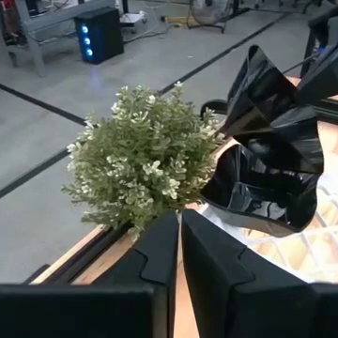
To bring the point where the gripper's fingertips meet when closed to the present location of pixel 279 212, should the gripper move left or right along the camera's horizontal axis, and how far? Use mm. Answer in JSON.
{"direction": "right", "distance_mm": 88}

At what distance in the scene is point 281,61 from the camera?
3.12 meters

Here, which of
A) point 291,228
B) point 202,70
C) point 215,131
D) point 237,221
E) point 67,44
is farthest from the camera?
point 67,44

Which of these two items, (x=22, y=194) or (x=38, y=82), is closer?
(x=22, y=194)

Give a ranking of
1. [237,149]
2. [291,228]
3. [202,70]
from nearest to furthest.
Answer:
[291,228] → [237,149] → [202,70]

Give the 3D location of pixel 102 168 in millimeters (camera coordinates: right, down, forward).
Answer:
(-71, 0, 323)

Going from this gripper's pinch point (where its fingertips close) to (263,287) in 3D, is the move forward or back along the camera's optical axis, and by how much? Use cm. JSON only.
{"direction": "back", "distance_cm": 5.2}

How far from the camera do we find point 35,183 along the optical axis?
1.89 metres

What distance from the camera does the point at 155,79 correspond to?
2990mm

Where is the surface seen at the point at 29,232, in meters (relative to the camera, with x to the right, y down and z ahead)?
(-0.748, 0.340, 1.582)

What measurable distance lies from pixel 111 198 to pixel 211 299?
0.906ft

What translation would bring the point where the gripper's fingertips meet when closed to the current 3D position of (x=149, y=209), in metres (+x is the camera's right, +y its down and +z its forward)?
(-0.025, 0.023, 0.211)

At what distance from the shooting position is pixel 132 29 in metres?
4.09

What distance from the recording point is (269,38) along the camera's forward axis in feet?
12.08

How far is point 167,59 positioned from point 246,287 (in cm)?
354.6

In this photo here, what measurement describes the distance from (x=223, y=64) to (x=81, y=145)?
3.11m

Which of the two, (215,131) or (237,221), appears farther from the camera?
(215,131)

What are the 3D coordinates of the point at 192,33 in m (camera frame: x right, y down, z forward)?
(0.296, -1.779, 4.012)

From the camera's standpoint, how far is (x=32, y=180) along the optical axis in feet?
6.28

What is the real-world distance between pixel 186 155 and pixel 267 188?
0.300 feet

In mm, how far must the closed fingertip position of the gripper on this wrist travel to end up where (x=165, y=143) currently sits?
204

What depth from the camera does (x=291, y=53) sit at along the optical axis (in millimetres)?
3264

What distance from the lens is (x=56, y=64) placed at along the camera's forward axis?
3488 mm

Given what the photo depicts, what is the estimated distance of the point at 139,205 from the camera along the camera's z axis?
0.32 m

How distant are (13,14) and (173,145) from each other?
3.69 metres

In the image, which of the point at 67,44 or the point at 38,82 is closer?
the point at 38,82

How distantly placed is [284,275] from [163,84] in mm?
2961
